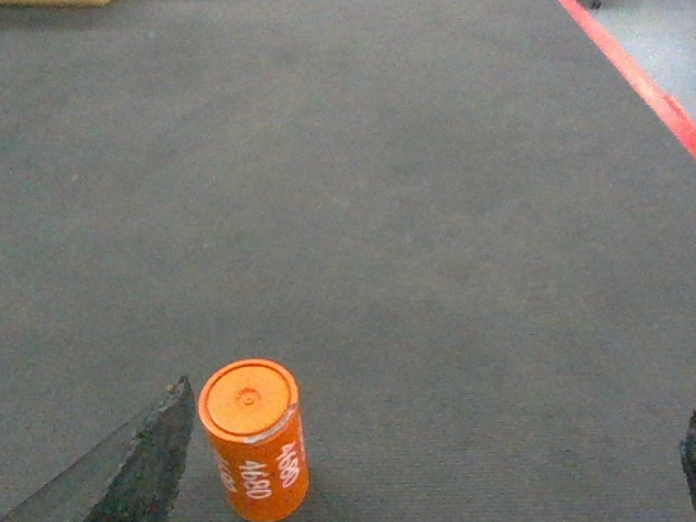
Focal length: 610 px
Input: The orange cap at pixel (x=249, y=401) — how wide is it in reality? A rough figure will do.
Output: To fit around the orange cap at pixel (x=249, y=401), the fingers should spread 38 mm.
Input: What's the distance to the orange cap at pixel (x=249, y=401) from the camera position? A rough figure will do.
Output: The orange cap at pixel (x=249, y=401) appears at a camera distance of 275 mm.
